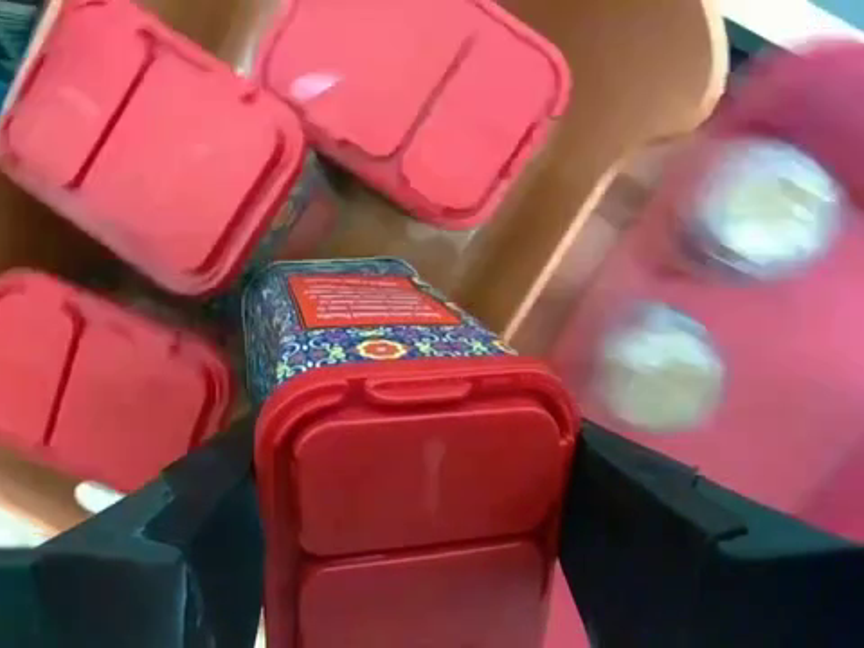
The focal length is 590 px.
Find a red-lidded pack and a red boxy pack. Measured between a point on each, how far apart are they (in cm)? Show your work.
Red-lidded pack: at (99, 389), depth: about 14.9 cm
Red boxy pack: at (155, 146), depth: about 13.0 cm
Gap across the image: about 6.0 cm
Depth gap = 14.9 - 13.0 = 1.9 cm
Total distance = sqrt(gap across the image^2 + depth gap^2) = sqrt(6.0^2 + 1.9^2) = 6.3 cm
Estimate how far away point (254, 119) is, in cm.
12.9
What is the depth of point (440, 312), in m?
0.10
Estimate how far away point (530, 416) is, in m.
0.08
